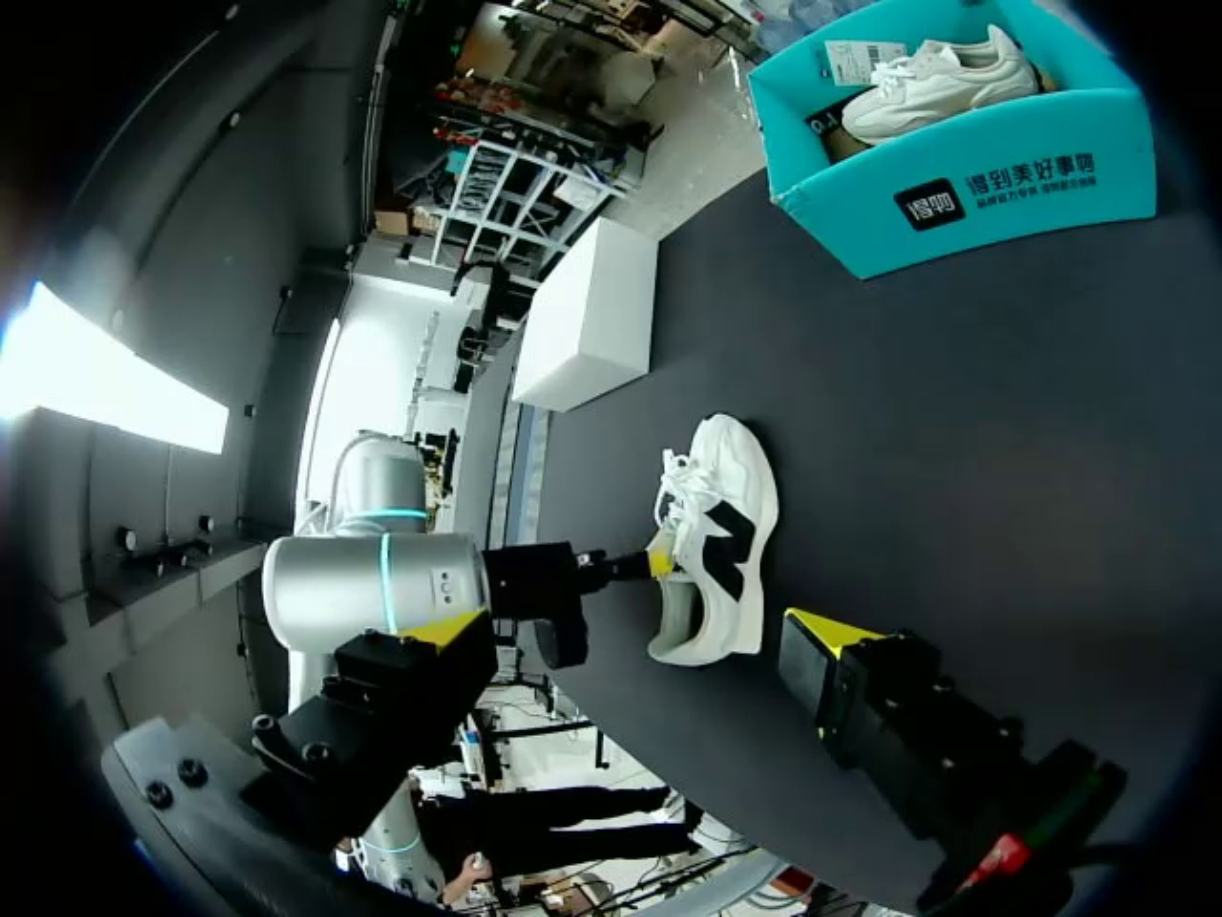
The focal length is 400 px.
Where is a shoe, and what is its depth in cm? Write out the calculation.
Location: (715, 511)
Opposite edges: (657, 534), (762, 548)
Size in pixels = √((762 − 657)² + (548 − 534)²) = 106 px
Real size ≈ 11.5 cm
Distance = focal length × real size / size in pixels = 400 × 11.5 / 106 = 43.4 cm
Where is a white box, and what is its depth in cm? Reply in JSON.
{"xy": [592, 310], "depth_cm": 63.5}
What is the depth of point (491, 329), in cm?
344.0
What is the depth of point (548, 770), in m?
2.630
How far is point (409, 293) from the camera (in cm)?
395.1
